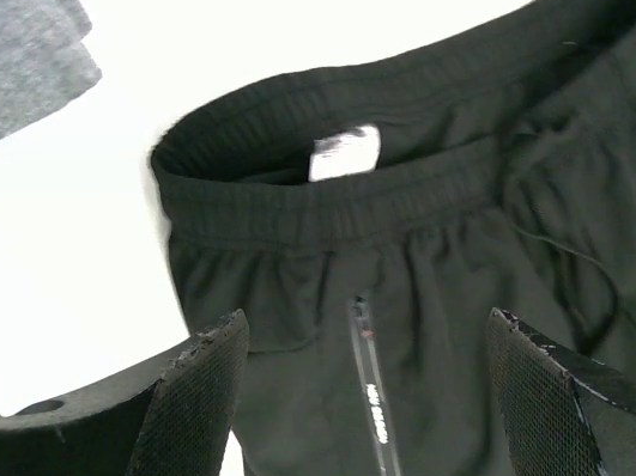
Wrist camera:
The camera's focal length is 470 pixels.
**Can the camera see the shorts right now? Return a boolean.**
True

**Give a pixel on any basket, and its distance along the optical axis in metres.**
I can't see the basket here.

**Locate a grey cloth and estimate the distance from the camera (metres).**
(32, 44), 0.141 metres

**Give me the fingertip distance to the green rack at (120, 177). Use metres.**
I can't spot any green rack.

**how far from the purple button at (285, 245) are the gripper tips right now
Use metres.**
This image doesn't seem to have a purple button in it.

